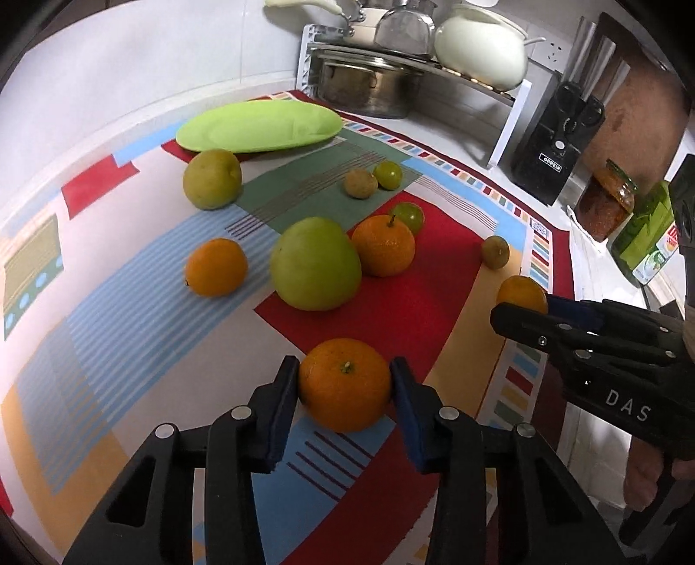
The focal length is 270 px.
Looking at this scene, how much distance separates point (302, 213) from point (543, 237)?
28.9 cm

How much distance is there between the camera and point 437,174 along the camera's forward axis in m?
0.29

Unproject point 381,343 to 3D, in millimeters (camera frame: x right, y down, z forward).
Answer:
(21, 27, 147)

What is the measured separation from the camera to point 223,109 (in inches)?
12.06

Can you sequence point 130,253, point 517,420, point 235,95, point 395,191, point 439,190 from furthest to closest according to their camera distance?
point 235,95 → point 439,190 → point 395,191 → point 130,253 → point 517,420

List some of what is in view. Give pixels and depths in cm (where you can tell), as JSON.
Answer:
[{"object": "jar", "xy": [610, 200]}, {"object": "big green apple", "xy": [314, 265], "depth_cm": 12.1}, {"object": "green bottle", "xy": [647, 243]}, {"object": "empty green plate", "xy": [258, 130], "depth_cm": 28.8}, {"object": "patterned cloth", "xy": [130, 304], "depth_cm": 13.2}]

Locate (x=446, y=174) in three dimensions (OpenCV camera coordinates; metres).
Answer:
(0.128, -0.151, 0.294)

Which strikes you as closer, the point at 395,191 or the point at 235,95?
the point at 395,191

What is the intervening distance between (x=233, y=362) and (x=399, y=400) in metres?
0.09

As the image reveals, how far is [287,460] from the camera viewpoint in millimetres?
103

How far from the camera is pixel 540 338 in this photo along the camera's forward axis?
0.332 feet

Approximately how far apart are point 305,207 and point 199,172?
0.295 feet

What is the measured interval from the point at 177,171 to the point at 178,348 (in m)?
0.21

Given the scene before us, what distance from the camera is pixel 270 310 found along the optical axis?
0.488 ft

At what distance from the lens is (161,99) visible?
23.9 cm

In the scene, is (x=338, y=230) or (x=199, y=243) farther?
(x=199, y=243)

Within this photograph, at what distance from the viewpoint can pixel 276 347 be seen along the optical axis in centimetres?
13.6

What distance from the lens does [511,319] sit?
12.1cm
